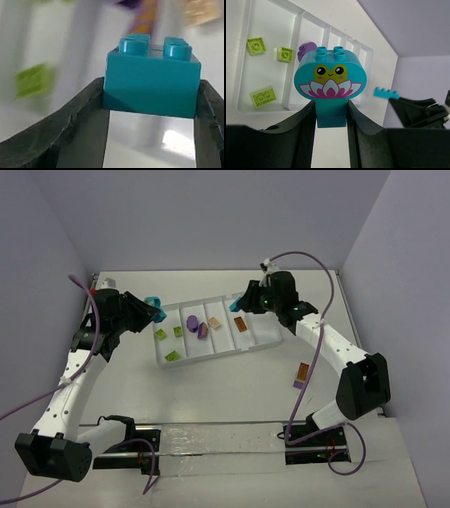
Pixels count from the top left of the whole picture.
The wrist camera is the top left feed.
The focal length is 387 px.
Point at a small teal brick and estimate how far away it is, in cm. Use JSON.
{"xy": [152, 80], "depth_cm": 13.4}
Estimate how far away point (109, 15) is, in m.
0.42
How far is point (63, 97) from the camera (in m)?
0.41
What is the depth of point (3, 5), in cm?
45.0
